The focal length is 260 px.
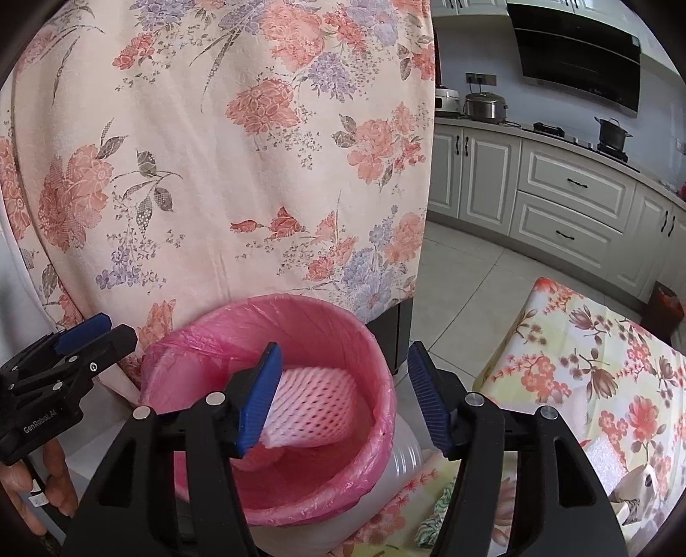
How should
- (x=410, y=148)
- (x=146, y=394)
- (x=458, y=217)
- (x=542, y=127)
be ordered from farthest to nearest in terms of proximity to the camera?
(x=458, y=217) > (x=542, y=127) > (x=410, y=148) > (x=146, y=394)

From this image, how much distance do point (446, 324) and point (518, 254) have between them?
839 mm

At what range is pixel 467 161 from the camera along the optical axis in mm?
1405

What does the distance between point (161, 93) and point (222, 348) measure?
0.304 m

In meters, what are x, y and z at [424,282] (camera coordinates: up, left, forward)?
(0.006, -0.423, 1.358)

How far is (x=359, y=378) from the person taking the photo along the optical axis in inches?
11.22

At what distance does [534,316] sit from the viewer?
0.308 m

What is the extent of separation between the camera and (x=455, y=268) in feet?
4.641

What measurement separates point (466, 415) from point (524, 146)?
1.613 metres

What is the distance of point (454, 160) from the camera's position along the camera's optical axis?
146.2 centimetres

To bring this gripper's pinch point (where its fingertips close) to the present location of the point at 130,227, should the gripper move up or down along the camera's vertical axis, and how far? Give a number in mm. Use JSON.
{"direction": "up", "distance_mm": 93}

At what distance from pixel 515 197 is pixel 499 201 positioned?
0.371 ft

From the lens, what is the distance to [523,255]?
4.653 feet

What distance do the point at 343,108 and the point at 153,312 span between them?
36.7 centimetres

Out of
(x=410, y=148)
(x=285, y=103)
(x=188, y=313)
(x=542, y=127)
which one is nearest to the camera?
(x=285, y=103)

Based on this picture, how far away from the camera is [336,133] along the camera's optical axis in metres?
0.334

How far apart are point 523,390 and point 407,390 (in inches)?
27.63

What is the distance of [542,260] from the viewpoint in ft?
4.333

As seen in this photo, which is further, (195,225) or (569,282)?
(569,282)

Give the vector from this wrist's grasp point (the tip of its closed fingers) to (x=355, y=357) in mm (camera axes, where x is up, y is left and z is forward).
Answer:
(-42, -10, 145)

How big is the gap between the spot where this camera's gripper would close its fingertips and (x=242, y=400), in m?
0.063

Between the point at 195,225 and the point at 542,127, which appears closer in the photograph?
the point at 195,225

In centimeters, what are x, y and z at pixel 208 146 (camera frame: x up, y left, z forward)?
(15.0, 15.0, 23.4)

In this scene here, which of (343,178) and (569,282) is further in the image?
(569,282)

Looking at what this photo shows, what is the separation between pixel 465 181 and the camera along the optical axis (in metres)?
1.492

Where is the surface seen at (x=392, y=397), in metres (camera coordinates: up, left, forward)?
(-0.085, -0.036, 0.183)

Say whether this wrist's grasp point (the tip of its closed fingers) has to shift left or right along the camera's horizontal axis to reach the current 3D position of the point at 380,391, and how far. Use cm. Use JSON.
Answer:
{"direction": "right", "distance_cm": 2.6}
